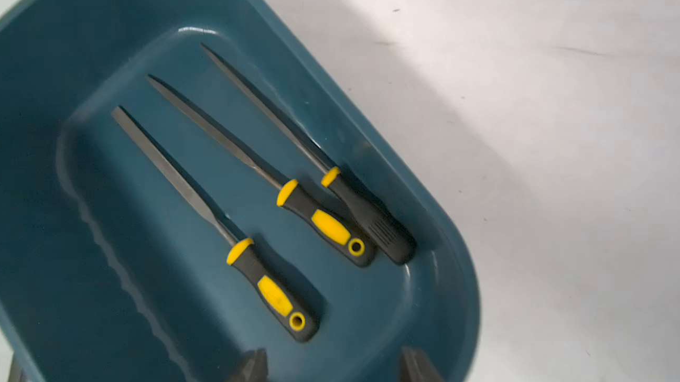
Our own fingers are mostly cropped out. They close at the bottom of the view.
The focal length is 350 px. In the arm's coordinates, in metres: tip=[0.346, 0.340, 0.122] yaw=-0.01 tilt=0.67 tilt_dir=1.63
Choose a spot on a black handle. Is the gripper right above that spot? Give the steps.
Black handle: at (375, 220)
Going straight down, the gripper lands at: (348, 309)
Gap right in the picture ≈ 0.016 m
Gap up in the picture ≈ 0.044 m
Picture right, in the arm's axes = (cos(yaw), sin(yaw)) = (cos(-0.01), sin(-0.01)) = (1.000, -0.010)
Picture up, in the arm's axes = (-sin(yaw), cos(yaw)) = (0.010, 1.000)
Move = gap right · picture right + gap up · picture up = 0.016 · (1.000, -0.010) + 0.044 · (0.010, 1.000) = (0.016, 0.044) m
Goal = tip + move = (0.346, 0.340) + (0.016, 0.044) = (0.362, 0.384) m
Length of the move = √(0.016² + 0.044²) = 0.047 m
Lined up (within 0.02 m)? 0.047 ≥ 0.02, so no
